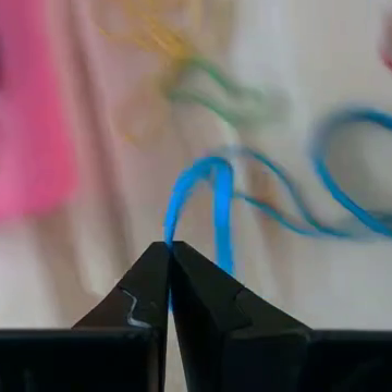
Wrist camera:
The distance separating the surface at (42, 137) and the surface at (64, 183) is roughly 41 millimetres.
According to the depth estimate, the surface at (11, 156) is 271 millimetres from the camera.
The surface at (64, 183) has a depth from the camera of 262 millimetres.
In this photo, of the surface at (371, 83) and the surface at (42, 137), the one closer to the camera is the surface at (371, 83).
